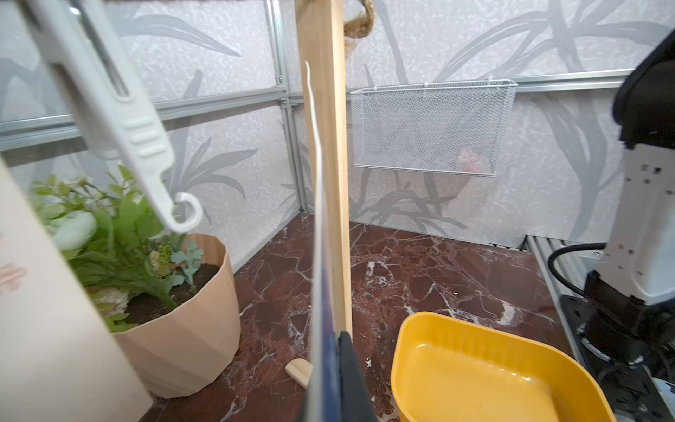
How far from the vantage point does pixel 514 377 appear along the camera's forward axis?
0.366 meters

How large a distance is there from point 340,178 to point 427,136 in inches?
21.79

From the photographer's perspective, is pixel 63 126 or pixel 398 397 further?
pixel 63 126

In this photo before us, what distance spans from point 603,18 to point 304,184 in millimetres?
814

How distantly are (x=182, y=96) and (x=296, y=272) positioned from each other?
0.448 meters

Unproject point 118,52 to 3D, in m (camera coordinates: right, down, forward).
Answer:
(-0.060, -0.041, 0.065)

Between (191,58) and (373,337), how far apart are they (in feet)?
2.139

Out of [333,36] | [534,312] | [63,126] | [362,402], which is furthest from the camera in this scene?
[534,312]

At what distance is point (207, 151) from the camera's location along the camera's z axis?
565 mm

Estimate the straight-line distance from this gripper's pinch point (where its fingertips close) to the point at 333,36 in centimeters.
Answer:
14.7

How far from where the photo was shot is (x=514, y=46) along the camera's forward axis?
51.3cm

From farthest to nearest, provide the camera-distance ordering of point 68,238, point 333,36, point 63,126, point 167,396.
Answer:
point 167,396 > point 63,126 > point 68,238 > point 333,36

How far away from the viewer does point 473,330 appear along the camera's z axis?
0.380 m

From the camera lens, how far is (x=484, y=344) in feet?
1.241

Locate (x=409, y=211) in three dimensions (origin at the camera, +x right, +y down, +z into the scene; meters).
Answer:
(0.243, 0.006, 0.780)

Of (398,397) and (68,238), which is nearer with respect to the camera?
(68,238)

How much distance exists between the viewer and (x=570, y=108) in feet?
1.694

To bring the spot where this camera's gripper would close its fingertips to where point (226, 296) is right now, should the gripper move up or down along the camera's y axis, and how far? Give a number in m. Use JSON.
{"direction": "down", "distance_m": 0.079}

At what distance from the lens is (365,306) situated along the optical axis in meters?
0.505

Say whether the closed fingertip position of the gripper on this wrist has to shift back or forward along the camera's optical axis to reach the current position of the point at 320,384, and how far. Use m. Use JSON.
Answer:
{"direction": "back", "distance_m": 0.028}

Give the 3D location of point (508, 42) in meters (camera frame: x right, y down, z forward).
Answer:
(0.376, -0.342, 0.514)

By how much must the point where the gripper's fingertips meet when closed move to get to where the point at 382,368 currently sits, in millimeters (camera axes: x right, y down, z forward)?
(78, 199, 302)

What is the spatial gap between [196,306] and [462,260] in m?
0.581

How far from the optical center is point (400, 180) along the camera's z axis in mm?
749

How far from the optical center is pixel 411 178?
0.731 meters

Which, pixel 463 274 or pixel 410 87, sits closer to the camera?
pixel 463 274

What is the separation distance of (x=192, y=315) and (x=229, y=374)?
16.1 centimetres
